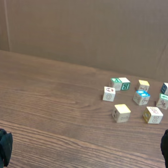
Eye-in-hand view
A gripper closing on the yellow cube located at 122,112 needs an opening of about 4.2 centimetres.
